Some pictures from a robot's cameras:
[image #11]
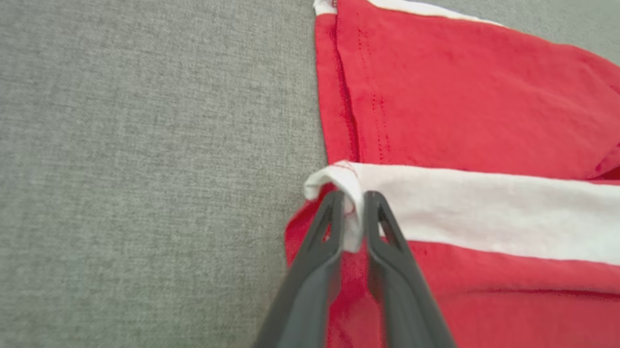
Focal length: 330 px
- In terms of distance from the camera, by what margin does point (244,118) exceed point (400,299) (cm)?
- Approximately 7.1 centimetres
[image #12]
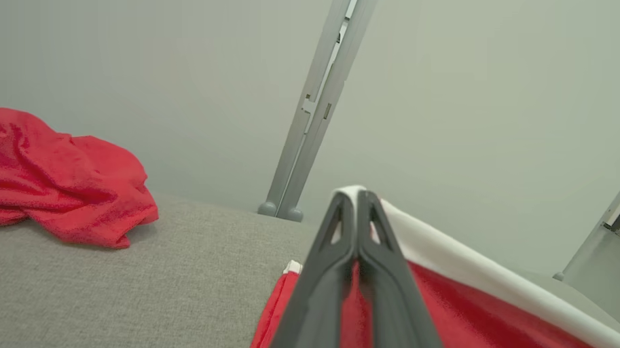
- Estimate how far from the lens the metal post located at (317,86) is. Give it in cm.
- Approximately 70.5 centimetres
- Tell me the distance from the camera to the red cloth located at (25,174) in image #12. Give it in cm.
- Approximately 32.3 centimetres
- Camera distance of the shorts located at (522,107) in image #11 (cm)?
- Approximately 17.3 centimetres
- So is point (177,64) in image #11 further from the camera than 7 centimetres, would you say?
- Yes
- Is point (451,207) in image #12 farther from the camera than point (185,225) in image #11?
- Yes
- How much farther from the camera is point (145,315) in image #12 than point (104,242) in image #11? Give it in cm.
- 15.1 centimetres
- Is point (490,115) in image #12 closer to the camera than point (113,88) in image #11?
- No
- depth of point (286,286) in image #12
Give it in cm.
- Approximately 31.9 centimetres
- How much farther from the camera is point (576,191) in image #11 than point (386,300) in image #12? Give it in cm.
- 5.6 centimetres
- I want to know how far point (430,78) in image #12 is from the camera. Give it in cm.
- Approximately 72.5 centimetres
